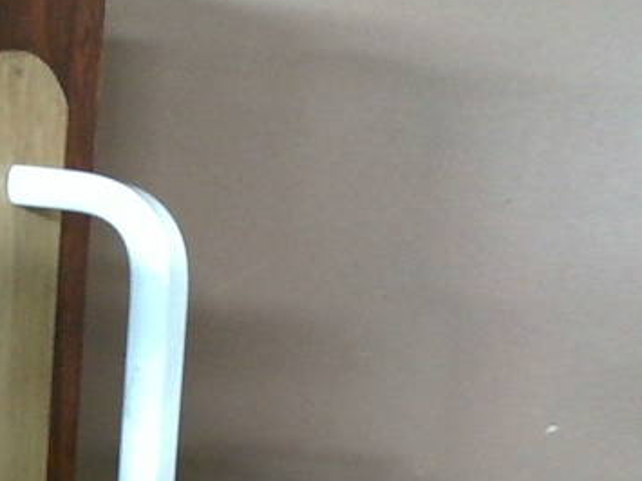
[INFO] shallower of pixel (292, 113) and pixel (46, 301): pixel (46, 301)
[INFO] direct distance pixel (292, 295)–pixel (518, 284): 89 mm
[INFO] white handle position in the image: (147, 454)
